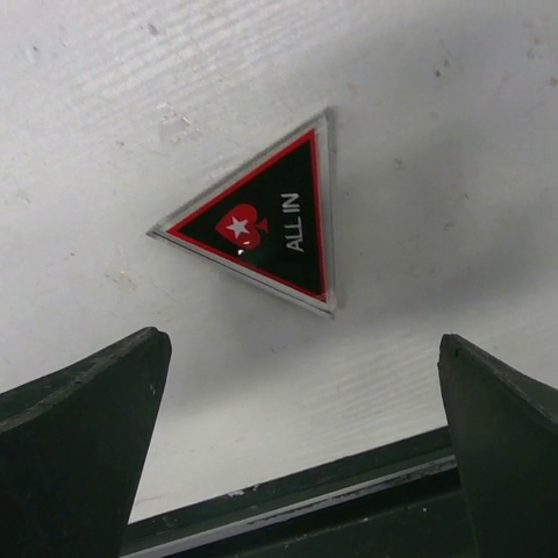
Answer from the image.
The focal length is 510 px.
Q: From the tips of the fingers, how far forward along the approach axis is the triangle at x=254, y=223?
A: Roughly 3.8 centimetres
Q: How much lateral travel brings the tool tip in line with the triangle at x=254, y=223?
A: Left by 1.6 centimetres
